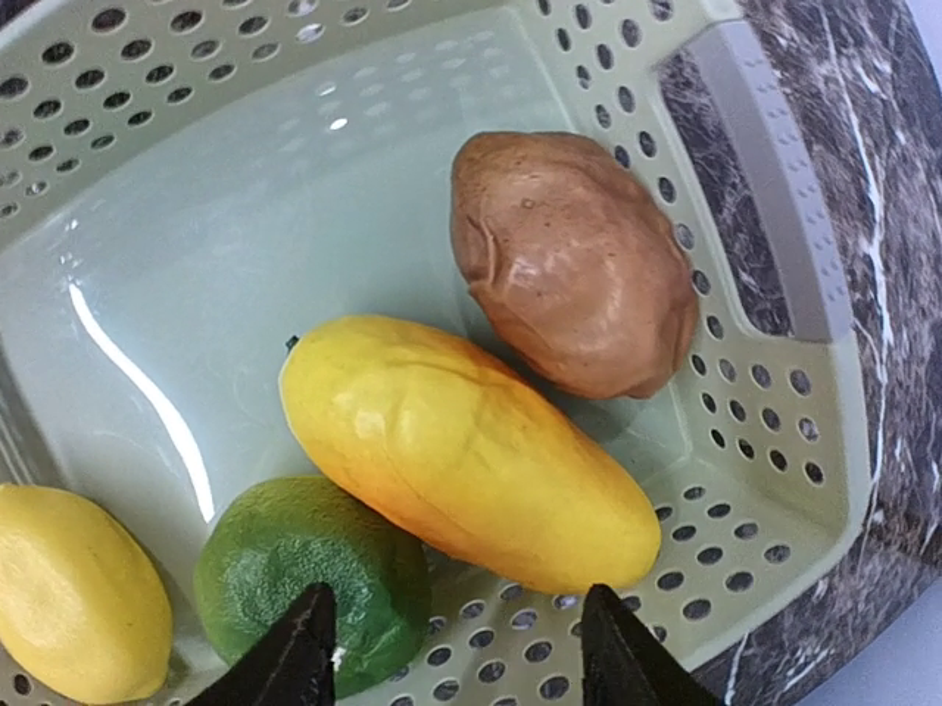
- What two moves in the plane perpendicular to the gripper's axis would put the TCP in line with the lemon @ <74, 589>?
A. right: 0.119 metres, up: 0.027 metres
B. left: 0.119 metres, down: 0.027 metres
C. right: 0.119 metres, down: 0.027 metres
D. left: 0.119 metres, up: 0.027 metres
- B
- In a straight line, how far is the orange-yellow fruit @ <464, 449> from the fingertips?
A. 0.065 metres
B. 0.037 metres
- B
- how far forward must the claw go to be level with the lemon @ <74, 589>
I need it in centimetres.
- 0.8 centimetres
